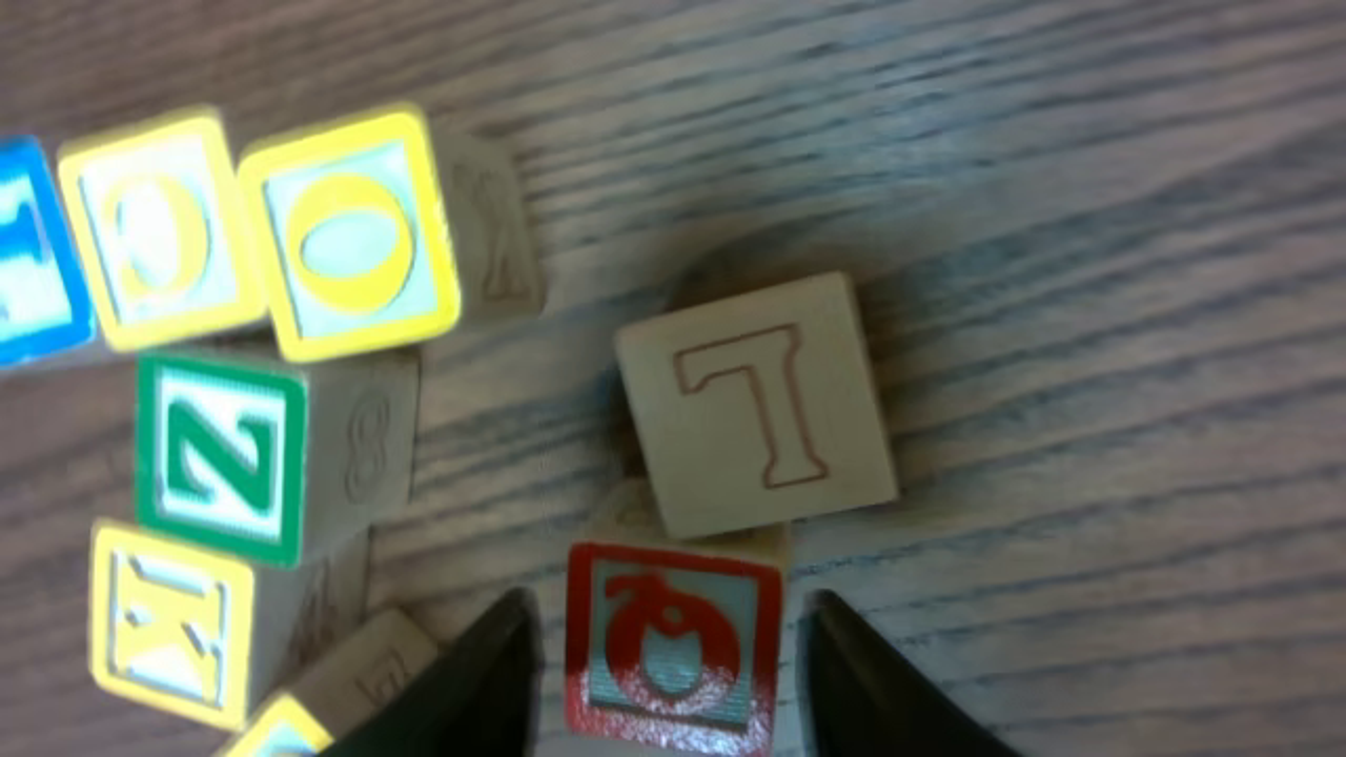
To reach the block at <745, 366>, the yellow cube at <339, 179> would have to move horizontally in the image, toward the right.
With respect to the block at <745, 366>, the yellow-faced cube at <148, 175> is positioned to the left in the frame.
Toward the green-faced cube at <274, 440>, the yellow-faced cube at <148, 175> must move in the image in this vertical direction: down.
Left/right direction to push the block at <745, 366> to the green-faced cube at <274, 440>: left.
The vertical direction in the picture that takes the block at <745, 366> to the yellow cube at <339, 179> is up.
